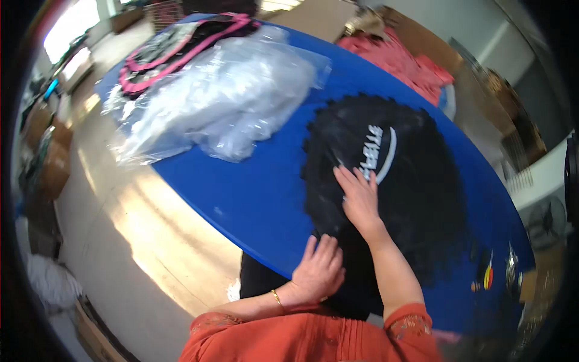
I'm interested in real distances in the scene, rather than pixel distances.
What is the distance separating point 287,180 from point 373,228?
23.8cm

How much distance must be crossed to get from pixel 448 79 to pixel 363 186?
2.01 metres

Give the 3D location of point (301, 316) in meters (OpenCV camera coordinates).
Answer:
(0.009, 0.240, 0.261)

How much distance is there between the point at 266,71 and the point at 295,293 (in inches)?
22.75

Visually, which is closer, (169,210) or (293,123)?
(293,123)

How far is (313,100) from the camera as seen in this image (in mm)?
590

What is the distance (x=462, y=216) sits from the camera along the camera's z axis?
516 mm

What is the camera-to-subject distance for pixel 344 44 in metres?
1.20

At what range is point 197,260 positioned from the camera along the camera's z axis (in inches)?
38.74

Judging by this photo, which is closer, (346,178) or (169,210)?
(346,178)

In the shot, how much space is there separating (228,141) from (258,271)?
0.38 m

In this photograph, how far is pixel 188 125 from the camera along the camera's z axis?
41.9 centimetres

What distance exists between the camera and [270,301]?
34.5cm

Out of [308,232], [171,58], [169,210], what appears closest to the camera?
[308,232]

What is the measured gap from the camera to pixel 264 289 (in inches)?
18.76

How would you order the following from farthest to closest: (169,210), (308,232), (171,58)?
(169,210) → (171,58) → (308,232)

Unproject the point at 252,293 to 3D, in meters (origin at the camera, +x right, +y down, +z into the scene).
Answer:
(-0.136, 0.350, 0.483)

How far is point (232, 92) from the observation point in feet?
1.47

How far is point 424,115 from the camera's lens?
0.64 metres

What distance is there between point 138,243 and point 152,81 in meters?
1.16

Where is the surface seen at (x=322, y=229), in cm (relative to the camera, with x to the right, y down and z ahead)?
(6.4, 12.2, 43.6)

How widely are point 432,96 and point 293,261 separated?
1.71 meters

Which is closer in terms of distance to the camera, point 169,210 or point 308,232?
point 308,232
